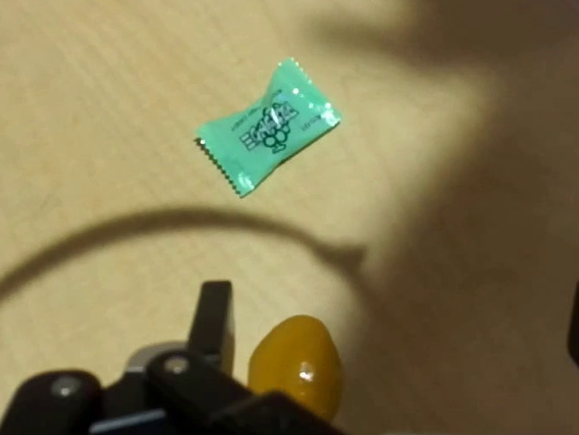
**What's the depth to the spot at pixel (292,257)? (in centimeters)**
About 26.2 centimeters

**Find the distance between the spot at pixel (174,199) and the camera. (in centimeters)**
About 27.6 centimeters

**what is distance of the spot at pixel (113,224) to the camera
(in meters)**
About 0.272 meters

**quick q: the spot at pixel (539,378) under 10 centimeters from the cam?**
No

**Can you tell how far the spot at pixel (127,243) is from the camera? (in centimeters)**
About 26.9 centimeters

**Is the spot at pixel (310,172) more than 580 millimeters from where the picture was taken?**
No

